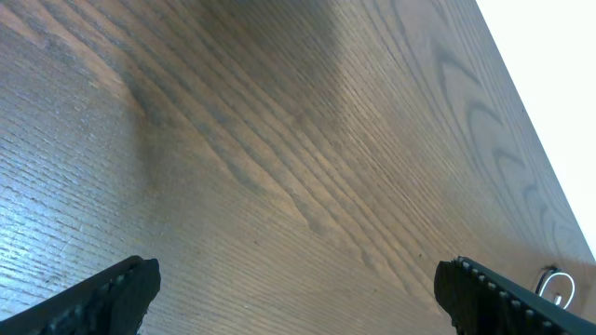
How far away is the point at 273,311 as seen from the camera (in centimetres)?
26.8

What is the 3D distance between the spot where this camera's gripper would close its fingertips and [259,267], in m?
0.170

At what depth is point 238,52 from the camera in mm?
223

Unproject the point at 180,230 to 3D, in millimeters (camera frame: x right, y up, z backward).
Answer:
(-86, -44, -216)

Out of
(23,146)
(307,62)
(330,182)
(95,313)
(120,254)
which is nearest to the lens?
(95,313)

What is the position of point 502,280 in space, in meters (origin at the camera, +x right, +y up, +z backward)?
(0.051, -0.028, -0.075)

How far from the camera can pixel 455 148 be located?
15.29 inches

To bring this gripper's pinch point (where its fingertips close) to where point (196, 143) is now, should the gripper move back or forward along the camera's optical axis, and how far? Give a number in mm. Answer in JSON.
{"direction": "forward", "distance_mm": 119}

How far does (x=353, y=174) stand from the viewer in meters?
0.299

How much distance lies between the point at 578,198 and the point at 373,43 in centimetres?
63.0

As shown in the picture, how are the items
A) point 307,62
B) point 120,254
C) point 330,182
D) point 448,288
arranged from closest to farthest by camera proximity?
1. point 448,288
2. point 120,254
3. point 307,62
4. point 330,182

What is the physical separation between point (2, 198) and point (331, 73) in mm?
239

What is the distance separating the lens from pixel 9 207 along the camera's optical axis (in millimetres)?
165

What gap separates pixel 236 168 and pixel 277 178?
38 millimetres

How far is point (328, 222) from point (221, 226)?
105 mm

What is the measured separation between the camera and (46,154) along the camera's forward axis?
17.1 cm

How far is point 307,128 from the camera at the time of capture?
0.263 meters

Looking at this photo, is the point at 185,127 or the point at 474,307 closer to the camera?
the point at 474,307

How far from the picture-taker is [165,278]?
21.4 centimetres

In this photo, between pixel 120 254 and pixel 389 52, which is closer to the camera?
pixel 120 254

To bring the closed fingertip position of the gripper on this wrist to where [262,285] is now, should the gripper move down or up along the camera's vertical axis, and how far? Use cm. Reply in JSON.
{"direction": "down", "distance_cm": 6.6}

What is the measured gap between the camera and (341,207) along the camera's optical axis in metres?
0.296

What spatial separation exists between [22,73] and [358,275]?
1.020ft

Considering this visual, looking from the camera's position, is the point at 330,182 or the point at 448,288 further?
the point at 330,182

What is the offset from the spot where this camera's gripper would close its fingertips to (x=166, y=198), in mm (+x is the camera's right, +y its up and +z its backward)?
(-91, 13, -113)

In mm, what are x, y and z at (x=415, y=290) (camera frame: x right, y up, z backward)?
(146, -155, -380)

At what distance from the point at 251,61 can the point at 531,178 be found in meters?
0.543
